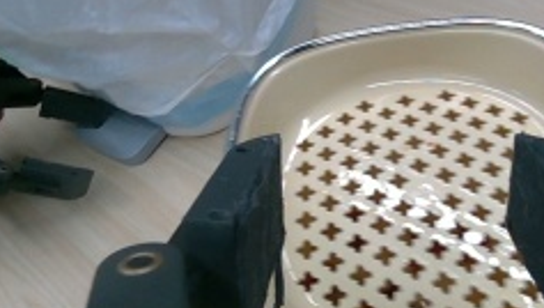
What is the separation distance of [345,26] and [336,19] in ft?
0.05

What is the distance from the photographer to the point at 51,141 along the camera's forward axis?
411 millimetres

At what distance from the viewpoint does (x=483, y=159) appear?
190 millimetres

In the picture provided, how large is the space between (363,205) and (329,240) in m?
0.02

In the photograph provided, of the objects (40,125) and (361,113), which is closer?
(361,113)

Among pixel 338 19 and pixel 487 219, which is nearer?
pixel 487 219

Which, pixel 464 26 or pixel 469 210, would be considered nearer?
pixel 469 210

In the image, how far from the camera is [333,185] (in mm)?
199

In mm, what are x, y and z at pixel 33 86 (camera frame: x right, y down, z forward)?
(-161, -47, 371)

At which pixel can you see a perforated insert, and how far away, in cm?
(407, 208), 18.5 cm

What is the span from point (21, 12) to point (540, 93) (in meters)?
0.25

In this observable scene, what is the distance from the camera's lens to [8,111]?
44.5 cm

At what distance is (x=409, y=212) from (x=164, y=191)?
21.0 centimetres

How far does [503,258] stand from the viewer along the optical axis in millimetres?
163

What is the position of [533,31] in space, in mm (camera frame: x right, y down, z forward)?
(110, -52, 195)

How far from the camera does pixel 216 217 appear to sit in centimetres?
7.5

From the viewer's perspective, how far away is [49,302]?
1.046 feet

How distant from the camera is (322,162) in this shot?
208 millimetres
